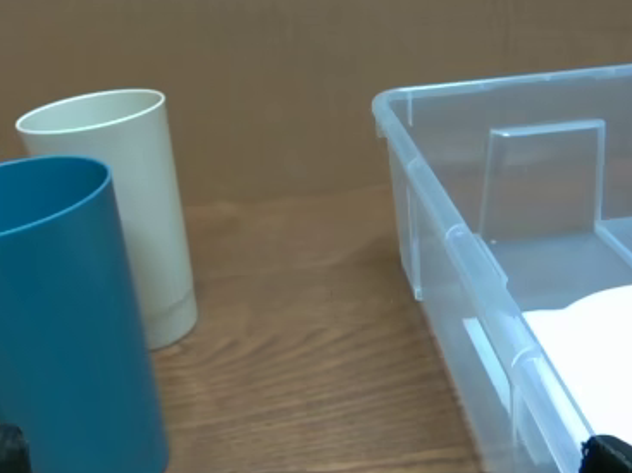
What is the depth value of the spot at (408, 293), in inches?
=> 16.9 in
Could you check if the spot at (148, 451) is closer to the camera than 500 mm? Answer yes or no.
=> yes
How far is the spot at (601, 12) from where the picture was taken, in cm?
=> 55.9 cm
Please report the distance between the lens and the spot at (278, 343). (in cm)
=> 38.9 cm
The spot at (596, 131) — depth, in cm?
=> 44.2 cm
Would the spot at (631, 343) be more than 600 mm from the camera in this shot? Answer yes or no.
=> no
